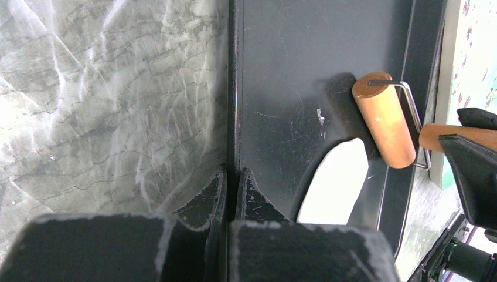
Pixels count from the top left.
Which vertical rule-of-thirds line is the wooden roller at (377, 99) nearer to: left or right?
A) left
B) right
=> B) right
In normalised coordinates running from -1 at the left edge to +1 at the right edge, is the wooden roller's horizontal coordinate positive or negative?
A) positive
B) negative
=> A) positive
